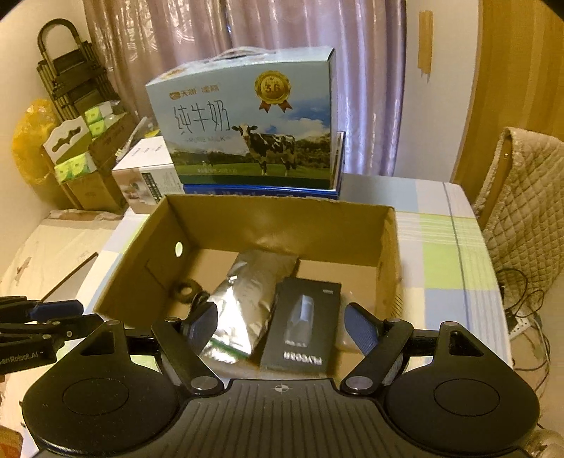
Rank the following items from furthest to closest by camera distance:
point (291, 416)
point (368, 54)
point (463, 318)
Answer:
point (368, 54), point (463, 318), point (291, 416)

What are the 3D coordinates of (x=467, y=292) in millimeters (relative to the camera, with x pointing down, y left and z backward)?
(78, -301, -345)

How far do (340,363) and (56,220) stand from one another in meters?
1.66

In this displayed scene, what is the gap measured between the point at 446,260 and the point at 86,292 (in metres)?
0.69

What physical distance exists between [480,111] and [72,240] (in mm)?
1564

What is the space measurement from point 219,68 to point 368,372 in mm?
357

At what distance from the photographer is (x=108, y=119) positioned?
3.479 feet

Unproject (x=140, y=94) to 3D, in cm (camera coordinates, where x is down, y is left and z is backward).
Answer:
(-99.0, 92.7, -135.9)

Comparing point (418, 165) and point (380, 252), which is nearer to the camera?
point (380, 252)

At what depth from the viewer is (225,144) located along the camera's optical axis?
375mm

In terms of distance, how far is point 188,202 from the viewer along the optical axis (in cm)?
38.2

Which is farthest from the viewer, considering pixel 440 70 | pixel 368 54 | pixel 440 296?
pixel 368 54

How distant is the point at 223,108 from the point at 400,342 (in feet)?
1.17

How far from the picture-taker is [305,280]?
353 mm

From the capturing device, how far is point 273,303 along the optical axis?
33.9 centimetres

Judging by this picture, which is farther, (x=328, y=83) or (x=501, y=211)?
(x=501, y=211)

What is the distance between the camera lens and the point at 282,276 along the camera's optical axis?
14.73 inches

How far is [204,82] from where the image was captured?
30.0 centimetres

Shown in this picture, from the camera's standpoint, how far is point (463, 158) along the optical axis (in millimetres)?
462

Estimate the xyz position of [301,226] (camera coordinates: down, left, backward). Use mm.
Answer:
(-25, -29, -370)

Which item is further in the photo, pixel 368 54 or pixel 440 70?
pixel 368 54

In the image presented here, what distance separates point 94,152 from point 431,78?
130.4 centimetres

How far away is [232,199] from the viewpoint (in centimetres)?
36.1
